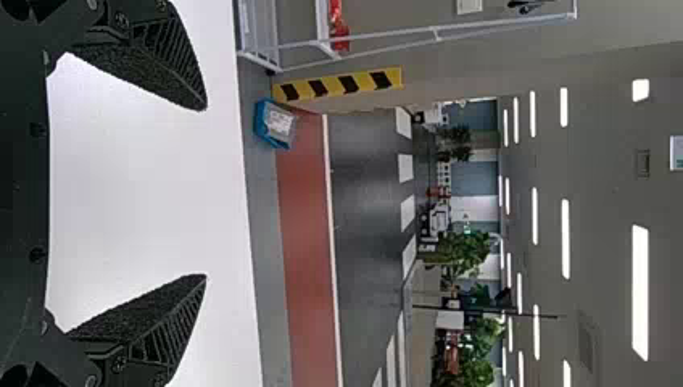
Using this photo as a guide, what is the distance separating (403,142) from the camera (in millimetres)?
7316

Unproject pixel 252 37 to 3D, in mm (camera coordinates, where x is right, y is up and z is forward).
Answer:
(-469, 807, 1820)

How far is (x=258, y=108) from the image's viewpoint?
195.3cm

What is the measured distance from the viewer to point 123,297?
0.313m

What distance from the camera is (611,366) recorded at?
3.967 m

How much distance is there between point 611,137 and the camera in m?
3.800

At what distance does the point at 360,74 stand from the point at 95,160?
1.811m

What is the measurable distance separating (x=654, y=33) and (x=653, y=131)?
197.4 centimetres

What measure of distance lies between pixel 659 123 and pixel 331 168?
278.0 cm

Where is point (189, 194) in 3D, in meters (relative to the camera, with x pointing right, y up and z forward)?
(-0.172, -0.003, 0.392)

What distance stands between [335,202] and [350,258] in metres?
0.720

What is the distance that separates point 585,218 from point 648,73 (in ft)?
10.500

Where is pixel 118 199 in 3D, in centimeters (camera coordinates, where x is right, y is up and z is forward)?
(-20.1, -0.6, 31.1)

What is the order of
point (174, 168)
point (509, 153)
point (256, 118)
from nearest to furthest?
point (174, 168) → point (256, 118) → point (509, 153)

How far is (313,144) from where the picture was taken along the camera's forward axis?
2782 mm

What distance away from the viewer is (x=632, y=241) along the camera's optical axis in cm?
338.9

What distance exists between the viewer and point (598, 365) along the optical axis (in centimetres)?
431.4

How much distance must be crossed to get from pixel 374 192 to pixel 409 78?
289.5 cm

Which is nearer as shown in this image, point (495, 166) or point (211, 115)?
point (211, 115)

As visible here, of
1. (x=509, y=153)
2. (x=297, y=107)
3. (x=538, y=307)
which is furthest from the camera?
(x=509, y=153)

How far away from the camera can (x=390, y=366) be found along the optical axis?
17.309ft

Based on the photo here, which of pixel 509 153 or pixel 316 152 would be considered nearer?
pixel 316 152

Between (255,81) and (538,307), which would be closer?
(255,81)
